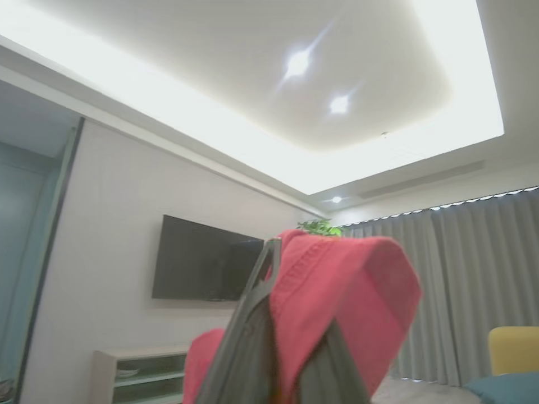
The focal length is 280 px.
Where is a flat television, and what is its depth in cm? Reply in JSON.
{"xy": [205, 258], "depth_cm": 265.4}
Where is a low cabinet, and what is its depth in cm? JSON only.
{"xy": [142, 365], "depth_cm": 190.4}
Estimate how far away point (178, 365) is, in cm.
206.0
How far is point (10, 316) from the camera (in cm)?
243.3
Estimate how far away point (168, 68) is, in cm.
210.7
